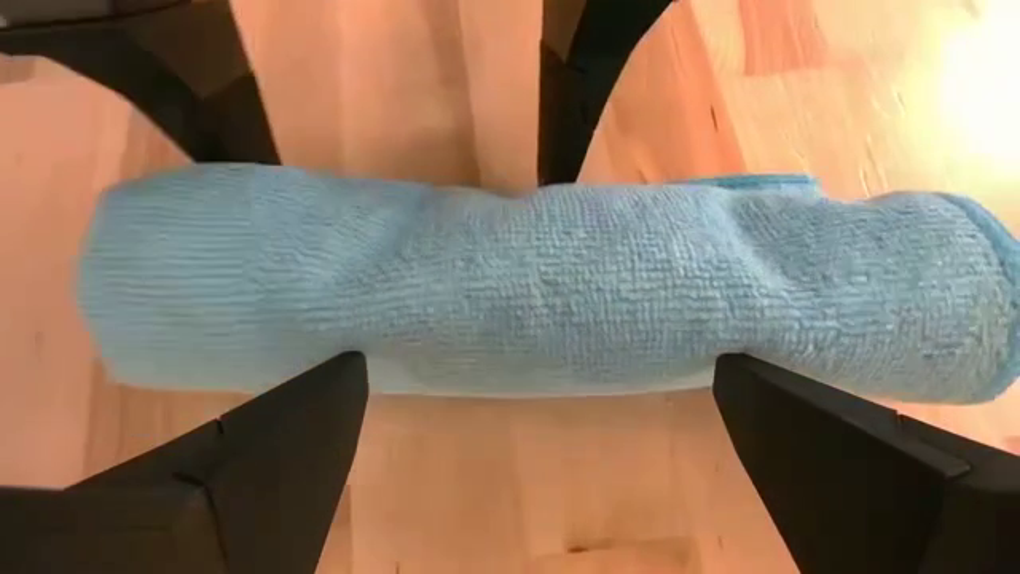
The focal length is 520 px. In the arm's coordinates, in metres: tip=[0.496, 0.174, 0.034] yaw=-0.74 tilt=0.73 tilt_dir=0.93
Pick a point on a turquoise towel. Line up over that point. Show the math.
Turquoise towel: at (582, 289)
Going straight down, the gripper lands at: (560, 376)
Error right in the image ≈ 0.005 m
Error up in the image ≈ 0.017 m
Image right, in the arm's axes = (cos(yaw), sin(yaw)) = (cos(-0.74), sin(-0.74)) = (0.738, -0.674)
Image up, in the arm's axes = (-sin(yaw), cos(yaw)) = (0.674, 0.738)
Move = error right · image right + error up · image up = 0.005 · (0.738, -0.674) + 0.017 · (0.674, 0.738) = (0.015, 0.009) m
Goal = tip + move = (0.496, 0.174) + (0.015, 0.009) = (0.511, 0.183) m
Length of the move = √(0.015² + 0.009²) = 0.017 m
Lined up to begin with (within 0.02 m)? 0.017 < 0.02, so yes
